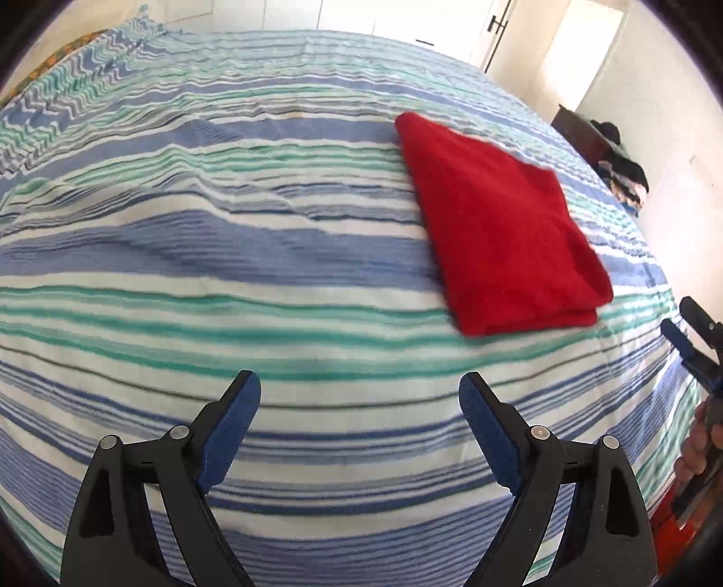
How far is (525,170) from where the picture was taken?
0.893 feet

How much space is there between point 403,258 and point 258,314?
0.10 metres

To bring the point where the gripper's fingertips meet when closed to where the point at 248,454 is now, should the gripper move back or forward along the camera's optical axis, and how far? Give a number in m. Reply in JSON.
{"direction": "back", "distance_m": 0.020}

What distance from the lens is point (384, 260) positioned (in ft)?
0.60

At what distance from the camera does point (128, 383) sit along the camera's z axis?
11.1cm

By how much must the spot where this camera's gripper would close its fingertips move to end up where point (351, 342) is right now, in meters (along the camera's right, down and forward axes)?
(-0.003, -0.011, 0.018)

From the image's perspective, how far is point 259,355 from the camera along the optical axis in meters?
0.14

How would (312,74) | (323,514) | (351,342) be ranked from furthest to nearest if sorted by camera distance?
(312,74) → (351,342) → (323,514)

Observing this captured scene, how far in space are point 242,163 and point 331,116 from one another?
14.3 centimetres

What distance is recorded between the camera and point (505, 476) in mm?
62

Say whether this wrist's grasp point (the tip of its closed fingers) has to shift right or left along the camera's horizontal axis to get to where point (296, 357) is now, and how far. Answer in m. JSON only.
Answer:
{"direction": "left", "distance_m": 0.032}

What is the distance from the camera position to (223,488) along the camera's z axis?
0.10 m

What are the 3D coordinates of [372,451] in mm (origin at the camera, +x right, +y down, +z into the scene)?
(7, 75, 121)

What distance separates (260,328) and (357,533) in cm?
11.9

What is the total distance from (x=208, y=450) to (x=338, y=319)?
104 mm

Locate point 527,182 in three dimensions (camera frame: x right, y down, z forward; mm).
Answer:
(201, -137, 264)

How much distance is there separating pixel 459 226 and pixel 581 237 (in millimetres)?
168

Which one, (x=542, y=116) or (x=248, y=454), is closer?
(x=248, y=454)

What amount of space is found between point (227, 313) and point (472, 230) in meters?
0.18

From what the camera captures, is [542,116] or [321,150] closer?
[321,150]

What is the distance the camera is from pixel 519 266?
0.19 metres

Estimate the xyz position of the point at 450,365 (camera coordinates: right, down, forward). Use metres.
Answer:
(0.053, 0.039, 0.150)

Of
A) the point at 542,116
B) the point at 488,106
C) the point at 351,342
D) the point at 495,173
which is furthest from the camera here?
the point at 542,116

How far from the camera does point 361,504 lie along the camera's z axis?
0.11 meters

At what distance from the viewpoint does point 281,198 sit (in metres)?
0.20

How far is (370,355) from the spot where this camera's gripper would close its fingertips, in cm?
1.8

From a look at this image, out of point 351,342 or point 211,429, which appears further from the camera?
point 351,342
